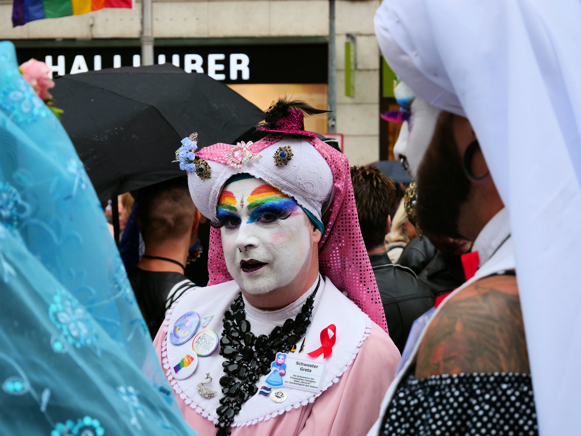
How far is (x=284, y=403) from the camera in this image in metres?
2.16

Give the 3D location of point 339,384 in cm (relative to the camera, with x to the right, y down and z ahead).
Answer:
(18, 59, 216)

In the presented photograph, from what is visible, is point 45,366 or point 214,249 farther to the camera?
point 214,249

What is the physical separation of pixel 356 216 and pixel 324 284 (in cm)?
31

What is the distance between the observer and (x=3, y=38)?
1180 centimetres

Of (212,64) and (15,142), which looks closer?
(15,142)

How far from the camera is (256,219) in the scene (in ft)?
7.66

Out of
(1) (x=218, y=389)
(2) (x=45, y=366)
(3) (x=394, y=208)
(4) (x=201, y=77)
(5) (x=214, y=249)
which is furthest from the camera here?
(3) (x=394, y=208)

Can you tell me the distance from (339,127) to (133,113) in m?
8.11

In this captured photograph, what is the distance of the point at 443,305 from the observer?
3.99 feet

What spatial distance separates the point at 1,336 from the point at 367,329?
1512 millimetres

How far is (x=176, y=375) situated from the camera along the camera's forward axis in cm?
239

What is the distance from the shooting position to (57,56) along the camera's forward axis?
1168 centimetres

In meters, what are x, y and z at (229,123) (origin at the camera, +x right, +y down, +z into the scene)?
(-0.39, -0.60, 3.89)

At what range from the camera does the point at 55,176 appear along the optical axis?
3.76ft

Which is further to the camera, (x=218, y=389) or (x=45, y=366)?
(x=218, y=389)

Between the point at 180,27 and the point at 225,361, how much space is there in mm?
9965

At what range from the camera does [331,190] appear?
98.8 inches

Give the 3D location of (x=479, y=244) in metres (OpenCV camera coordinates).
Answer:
(0.41, 0.06, 1.33)

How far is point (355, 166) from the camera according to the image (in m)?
4.07

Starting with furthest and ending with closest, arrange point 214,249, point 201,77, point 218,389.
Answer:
point 201,77, point 214,249, point 218,389

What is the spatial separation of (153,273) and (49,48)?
996cm

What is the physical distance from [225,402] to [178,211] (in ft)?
4.62
